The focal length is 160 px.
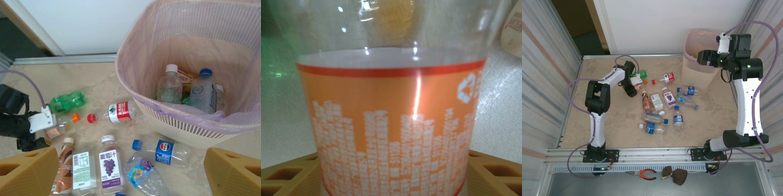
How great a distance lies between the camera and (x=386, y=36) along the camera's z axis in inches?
3.02

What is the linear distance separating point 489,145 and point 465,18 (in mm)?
79

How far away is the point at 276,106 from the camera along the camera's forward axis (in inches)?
3.98

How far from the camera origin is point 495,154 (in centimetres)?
10.4

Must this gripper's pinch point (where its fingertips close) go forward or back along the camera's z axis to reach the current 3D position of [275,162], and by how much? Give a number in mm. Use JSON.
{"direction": "forward", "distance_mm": 24}

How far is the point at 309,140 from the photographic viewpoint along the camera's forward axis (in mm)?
109

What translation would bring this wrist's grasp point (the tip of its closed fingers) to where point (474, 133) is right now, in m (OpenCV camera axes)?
(0.052, -0.011, 0.006)

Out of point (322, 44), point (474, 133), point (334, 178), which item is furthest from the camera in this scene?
point (474, 133)

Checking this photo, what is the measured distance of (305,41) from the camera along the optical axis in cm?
7.9

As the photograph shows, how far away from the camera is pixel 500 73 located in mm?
86

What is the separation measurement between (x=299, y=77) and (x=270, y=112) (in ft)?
0.11

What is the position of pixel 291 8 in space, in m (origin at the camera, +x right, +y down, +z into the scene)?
(-0.046, -0.042, 0.074)

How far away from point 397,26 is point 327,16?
3.3 centimetres

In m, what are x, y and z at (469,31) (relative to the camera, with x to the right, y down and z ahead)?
(0.040, -0.032, 0.079)

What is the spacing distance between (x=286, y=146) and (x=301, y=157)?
0.04 m

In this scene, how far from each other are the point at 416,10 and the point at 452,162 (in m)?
0.07

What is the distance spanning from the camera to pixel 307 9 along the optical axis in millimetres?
72

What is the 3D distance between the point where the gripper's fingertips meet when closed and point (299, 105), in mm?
65

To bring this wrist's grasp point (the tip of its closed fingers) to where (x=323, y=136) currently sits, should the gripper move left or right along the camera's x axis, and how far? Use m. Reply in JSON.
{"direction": "left", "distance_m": 0.023}

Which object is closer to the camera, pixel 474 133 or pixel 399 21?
pixel 399 21

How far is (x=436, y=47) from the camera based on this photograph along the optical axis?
0.08 m

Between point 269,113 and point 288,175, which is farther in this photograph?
point 269,113

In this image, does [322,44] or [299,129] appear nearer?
[322,44]

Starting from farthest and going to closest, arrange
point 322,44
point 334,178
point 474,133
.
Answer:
1. point 474,133
2. point 322,44
3. point 334,178

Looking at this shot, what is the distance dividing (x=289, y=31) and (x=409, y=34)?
0.06m

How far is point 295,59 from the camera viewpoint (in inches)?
3.47

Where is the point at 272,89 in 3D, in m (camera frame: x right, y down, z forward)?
(-0.072, -0.005, 0.097)
